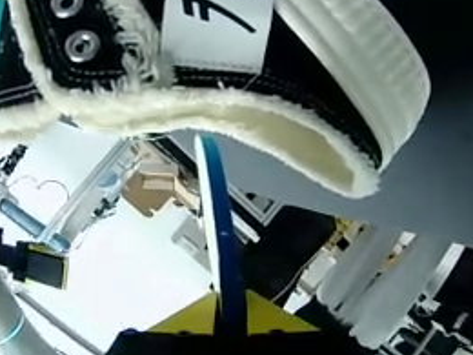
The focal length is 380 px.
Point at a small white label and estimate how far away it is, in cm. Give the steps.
Location: (219, 4)
Opposite edges: (165, 10), (269, 23)
Size in pixels = sqrt((269 - 165)^2 + (23 - 10)^2) = 105 px
Real size ≈ 3.4 cm
Depth = focal length * real size / size in pixels = 380 * 3.4 / 105 = 12.3 cm
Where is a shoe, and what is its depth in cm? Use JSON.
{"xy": [173, 0], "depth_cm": 11.4}
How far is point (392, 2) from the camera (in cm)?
12.3
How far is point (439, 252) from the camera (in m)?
1.31
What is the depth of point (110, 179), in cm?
162.9
